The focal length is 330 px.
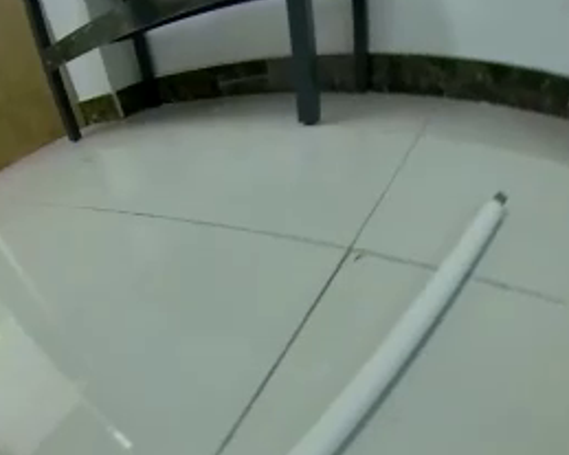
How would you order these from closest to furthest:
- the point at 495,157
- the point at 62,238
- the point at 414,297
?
1. the point at 414,297
2. the point at 62,238
3. the point at 495,157

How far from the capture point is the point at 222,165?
611mm

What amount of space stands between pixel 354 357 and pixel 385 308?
0.192 ft

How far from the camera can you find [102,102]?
1461mm

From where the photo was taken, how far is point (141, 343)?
0.820 feet

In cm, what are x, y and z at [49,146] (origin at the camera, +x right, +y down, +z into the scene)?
(-103.9, -42.9, 133.7)

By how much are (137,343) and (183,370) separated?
0.189 ft

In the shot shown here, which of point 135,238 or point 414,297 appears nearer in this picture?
point 414,297

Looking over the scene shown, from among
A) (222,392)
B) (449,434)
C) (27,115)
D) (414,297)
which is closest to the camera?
(449,434)

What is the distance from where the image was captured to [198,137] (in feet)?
2.76

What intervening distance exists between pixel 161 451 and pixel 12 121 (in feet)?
5.50

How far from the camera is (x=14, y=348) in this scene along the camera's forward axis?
0.26m

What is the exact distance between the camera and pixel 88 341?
0.26 metres

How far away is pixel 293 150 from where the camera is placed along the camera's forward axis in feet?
2.12

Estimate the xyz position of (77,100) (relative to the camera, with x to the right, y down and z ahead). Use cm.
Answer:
(-99.9, -69.7, 151.9)

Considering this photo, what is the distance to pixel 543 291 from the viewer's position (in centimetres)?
27.0

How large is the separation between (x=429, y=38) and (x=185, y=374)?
116.9 centimetres

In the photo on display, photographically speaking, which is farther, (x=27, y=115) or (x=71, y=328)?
(x=27, y=115)

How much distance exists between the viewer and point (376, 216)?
39.8 centimetres

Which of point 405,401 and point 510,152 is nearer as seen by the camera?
point 405,401

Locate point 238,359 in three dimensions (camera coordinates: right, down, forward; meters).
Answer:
(-0.033, 0.096, 0.228)

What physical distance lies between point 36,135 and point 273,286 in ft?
5.33

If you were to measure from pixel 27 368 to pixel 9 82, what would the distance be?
1586 millimetres
